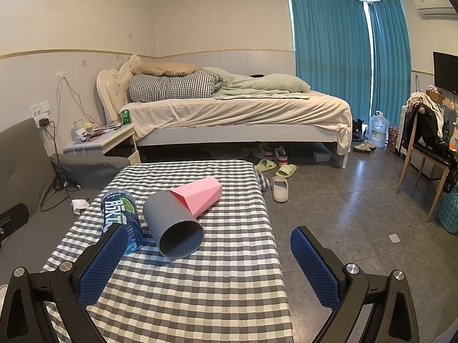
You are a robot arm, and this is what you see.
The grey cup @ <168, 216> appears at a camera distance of 0.261 m.
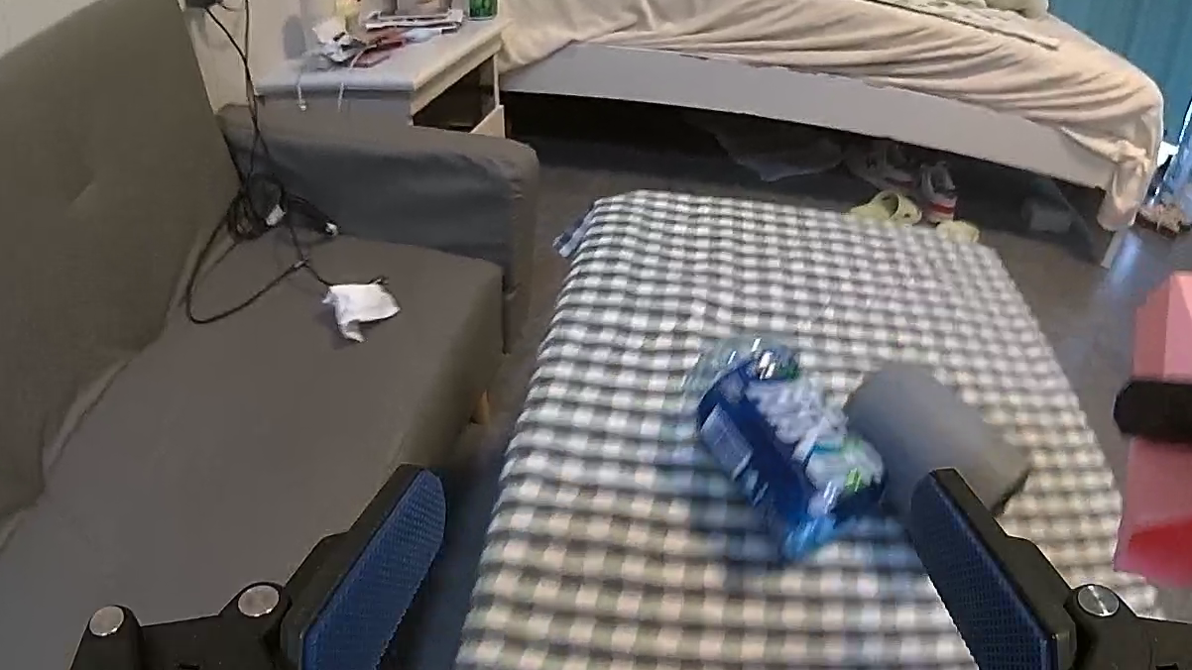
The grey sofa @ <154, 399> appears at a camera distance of 0.538 m.
